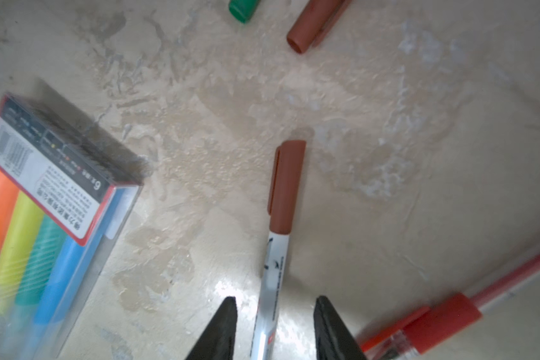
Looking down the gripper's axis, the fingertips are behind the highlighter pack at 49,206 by 0.042 m.
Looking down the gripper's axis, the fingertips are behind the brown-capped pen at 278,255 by 0.021 m.
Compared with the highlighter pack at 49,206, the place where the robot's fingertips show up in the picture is lower.
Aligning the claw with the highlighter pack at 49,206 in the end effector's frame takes 0.130 m left and 0.025 m up.
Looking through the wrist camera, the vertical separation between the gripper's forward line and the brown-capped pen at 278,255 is 0.012 m up.
